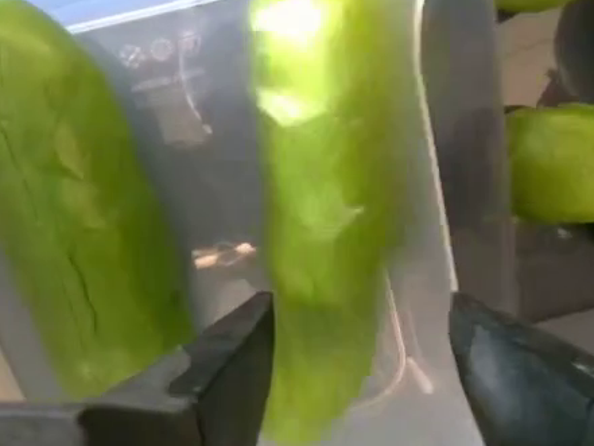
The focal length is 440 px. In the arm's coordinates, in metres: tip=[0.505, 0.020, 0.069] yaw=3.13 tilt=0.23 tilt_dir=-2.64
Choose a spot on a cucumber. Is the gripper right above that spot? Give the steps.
Cucumber: at (76, 218)
Going straight down, the gripper lands at: (358, 302)
Gap right in the image ≈ -0.072 m
Gap up in the image ≈ 0.022 m
Image right, in the arm's axes = (cos(yaw), sin(yaw)) = (cos(3.13), sin(3.13)) = (-1.000, 0.012)
Image up, in the arm's axes = (-sin(yaw), cos(yaw)) = (-0.012, -1.000)
Move = gap right * image right + gap up * image up = -0.072 * (-1.000, 0.012) + 0.022 * (-0.012, -1.000) = (0.072, -0.023) m
New position = tip + move = (0.505, 0.020) + (0.072, -0.023) = (0.577, -0.003) m
Distance to move = sqrt(0.072^2 + (-0.023)^2) = 0.076 m
Lined up (within 0.02 m)? 0.076 >= 0.02, so no
